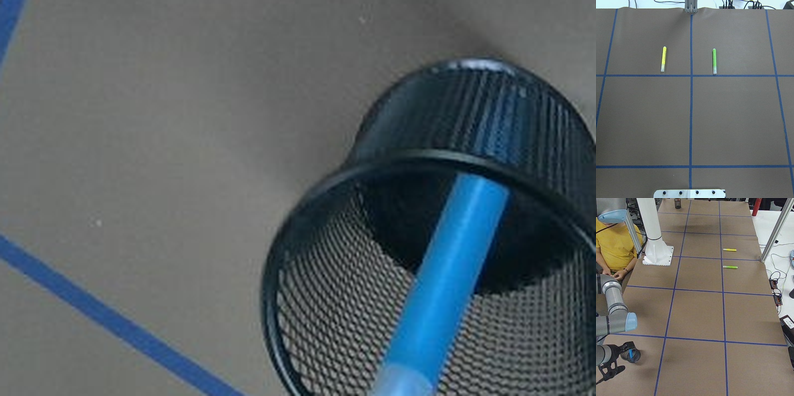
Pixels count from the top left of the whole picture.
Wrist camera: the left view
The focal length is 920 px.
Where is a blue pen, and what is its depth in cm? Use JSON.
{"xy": [444, 297], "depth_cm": 25.6}
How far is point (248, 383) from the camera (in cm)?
36.9
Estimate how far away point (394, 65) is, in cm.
31.4
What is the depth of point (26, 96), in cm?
35.8
